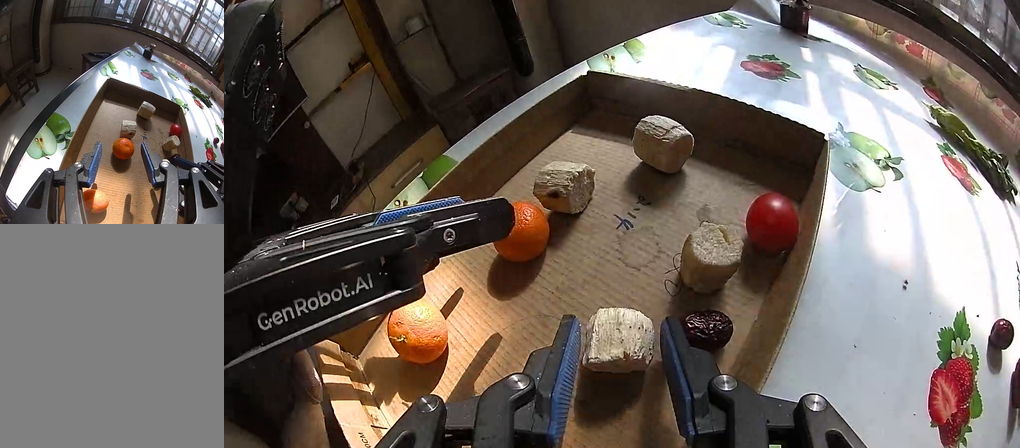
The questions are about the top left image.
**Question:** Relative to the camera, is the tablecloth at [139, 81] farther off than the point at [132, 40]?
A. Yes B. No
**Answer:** B. No

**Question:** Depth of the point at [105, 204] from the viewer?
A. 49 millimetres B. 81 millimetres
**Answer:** B. 81 millimetres

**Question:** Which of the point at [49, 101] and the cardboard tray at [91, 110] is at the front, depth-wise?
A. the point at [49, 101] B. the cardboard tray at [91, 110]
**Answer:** B. the cardboard tray at [91, 110]

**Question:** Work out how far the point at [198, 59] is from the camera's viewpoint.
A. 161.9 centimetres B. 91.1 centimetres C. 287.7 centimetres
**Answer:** B. 91.1 centimetres

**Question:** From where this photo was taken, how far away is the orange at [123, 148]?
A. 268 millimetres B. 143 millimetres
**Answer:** B. 143 millimetres

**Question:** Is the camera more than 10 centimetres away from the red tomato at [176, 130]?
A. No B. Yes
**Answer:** B. Yes

